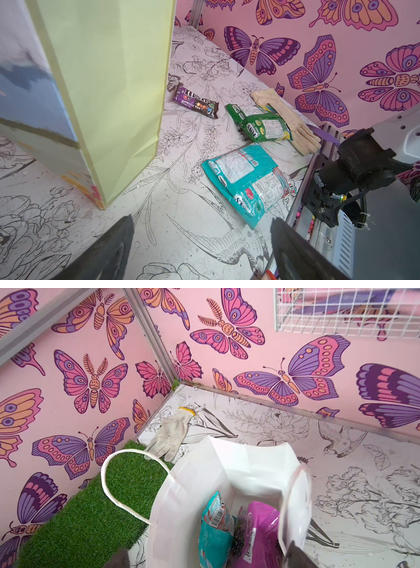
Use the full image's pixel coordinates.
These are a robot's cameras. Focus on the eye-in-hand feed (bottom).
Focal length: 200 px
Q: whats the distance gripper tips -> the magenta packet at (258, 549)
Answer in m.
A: 0.251
